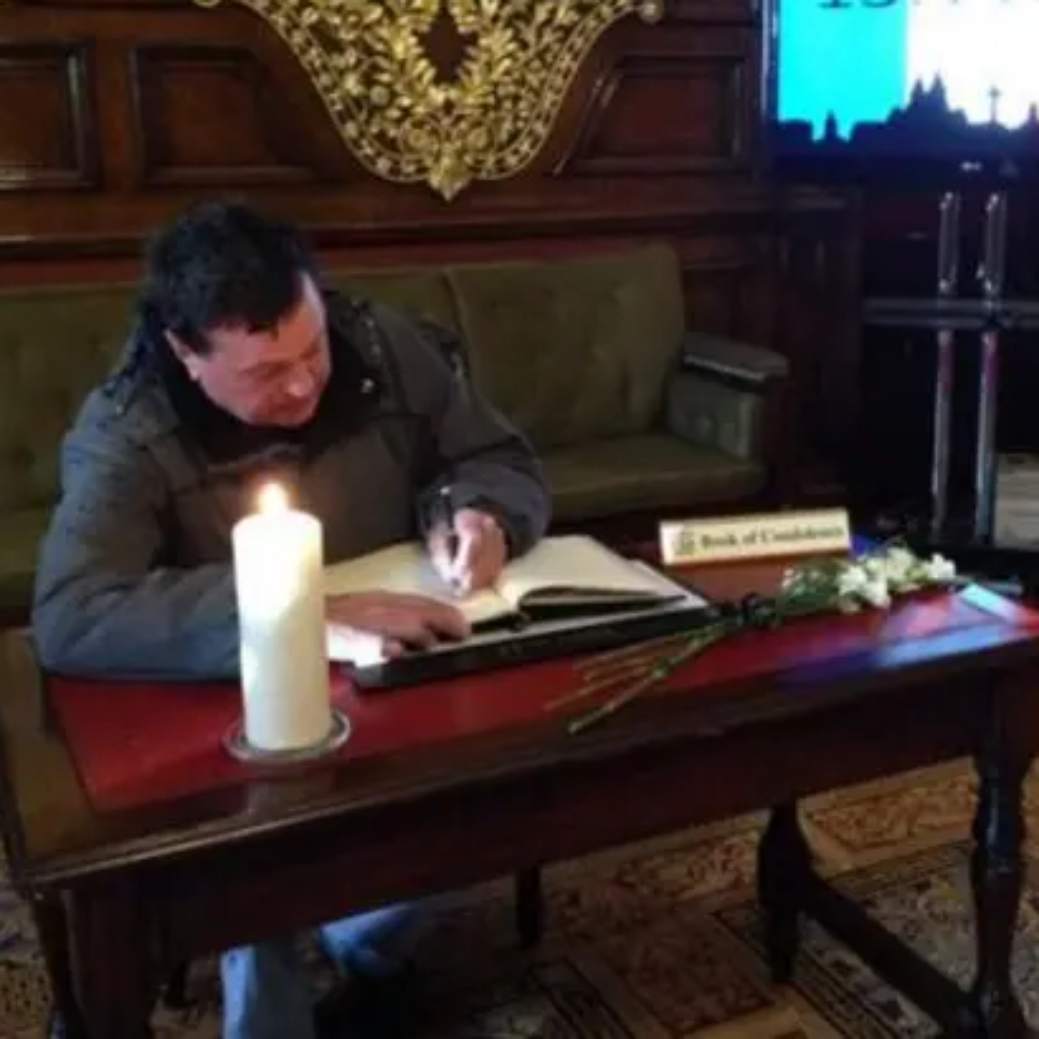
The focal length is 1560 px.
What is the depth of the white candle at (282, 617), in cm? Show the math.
Opposite edges: (273, 481), (285, 752)
Actual span: about 23.5 cm
Apparent span = sqrt((285 - 273)^2 + (752 - 481)^2) = 271 px
Distance from the camera = focal length * actual span / apparent span = 1560 * 23.5 / 271 = 135.3 cm
